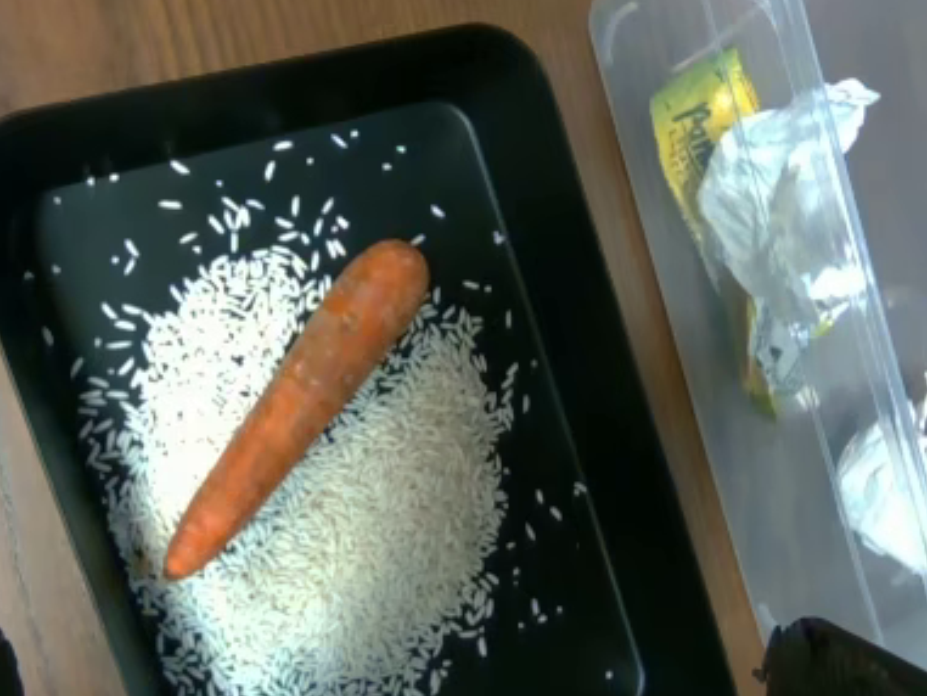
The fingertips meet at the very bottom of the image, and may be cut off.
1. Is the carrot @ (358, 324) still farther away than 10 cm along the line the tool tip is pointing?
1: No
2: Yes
2
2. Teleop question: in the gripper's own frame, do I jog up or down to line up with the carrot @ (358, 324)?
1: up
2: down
2
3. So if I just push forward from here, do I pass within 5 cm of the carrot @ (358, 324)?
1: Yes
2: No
1
